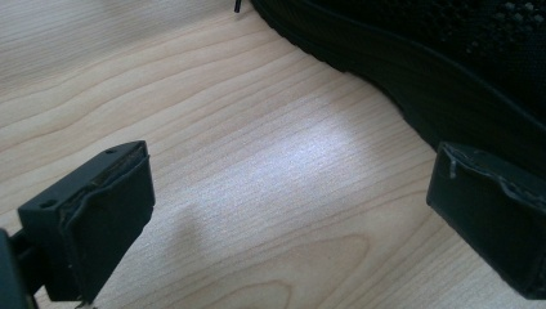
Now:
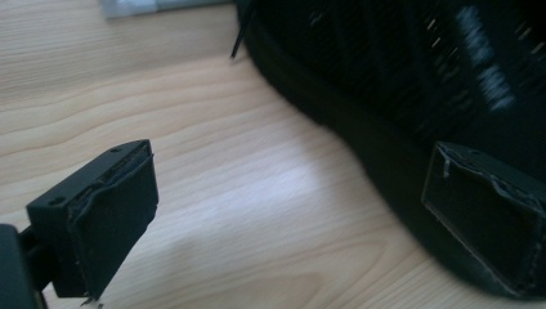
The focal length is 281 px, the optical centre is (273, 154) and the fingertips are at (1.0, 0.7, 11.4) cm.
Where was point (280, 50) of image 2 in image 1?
out of view
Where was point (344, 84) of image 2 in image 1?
[369, 15]
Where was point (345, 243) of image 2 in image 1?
[395, 195]
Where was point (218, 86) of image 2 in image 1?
[225, 45]
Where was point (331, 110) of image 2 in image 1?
[356, 50]
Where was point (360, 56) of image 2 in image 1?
out of view
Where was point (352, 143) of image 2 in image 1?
[383, 87]
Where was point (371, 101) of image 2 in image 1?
[405, 28]
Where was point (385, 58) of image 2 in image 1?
out of view
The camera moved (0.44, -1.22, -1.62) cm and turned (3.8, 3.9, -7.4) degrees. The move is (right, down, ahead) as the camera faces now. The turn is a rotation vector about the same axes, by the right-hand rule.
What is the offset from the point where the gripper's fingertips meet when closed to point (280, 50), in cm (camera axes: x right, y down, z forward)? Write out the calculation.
In image 1: out of view, so can't triangulate
Estimated depth ≈ 16.6 cm
Right of the camera = (x − centre x) × depth ÷ focal length = (280 − 273) × 16.6 ÷ 281 = 0.4 cm
Down from the camera = (y − centre y) × depth ÷ focal length = (50 − 154) × 16.6 ÷ 281 = -6.1 cm
Offset = (right, down, depth) − fingertips = (0.4, -6.1, 16.6) − (1.0, 0.7, 11.4) = (-0.6, -6.8, 5.2) cm
Between the fingers? no
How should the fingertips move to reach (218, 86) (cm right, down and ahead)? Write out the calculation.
In image 1: (225, 45)
Lens distortion: small
With the camera's turn undone = (225, 45) rotated by (-3.8, -3.9, 7.4) degrees = (220, 58)
Shift in y = 58 − 86 = -28 px
Pixels from centre = 58 − 154 = -96 px
Depth = (focal length × move down − pixels from centre × move ahead) ÷ shift = (281 × (-1.22) − (-96) × (-1.62)) ÷ (-28) = (-342.82 − 155.52) ÷ (-28) = -498.34 ÷ (-28) = 17.8 cm
Right of the camera = (x − centre x) × depth ÷ focal length = (218 − 273) × 17.8 ÷ 281 = -3.5 cm
Down from the camera = (y − centre y) × depth ÷ focal length = (86 − 154) × 17.8 ÷ 281 = -4.3 cm
Offset = (right, down, depth) − fingertips = (-3.5, -4.3, 17.8) − (1.0, 0.7, 11.4) = (-4.5, -5.0, 6.4) cm
Between the fingers? no
